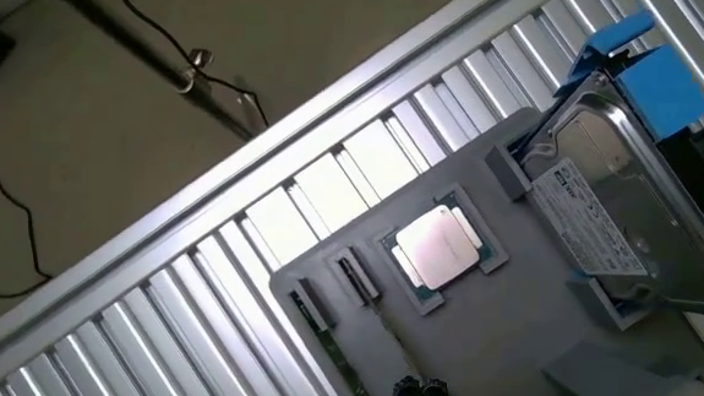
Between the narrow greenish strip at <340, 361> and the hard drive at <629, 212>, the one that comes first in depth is the hard drive.
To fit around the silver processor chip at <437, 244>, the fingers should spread 5.0 cm.
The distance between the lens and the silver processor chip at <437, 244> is 29.3 cm.
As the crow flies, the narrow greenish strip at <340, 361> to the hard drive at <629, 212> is 18.3 cm.
